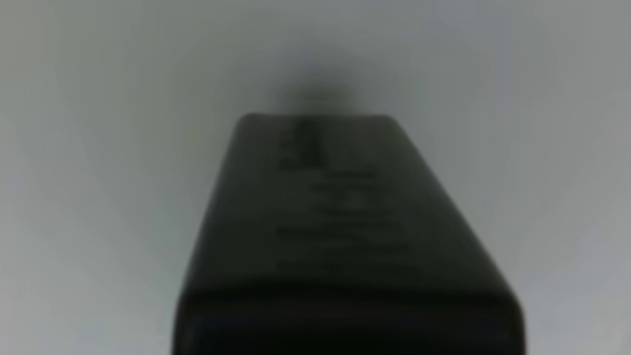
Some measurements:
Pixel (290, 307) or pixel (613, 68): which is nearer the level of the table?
Pixel (613, 68) is lower.
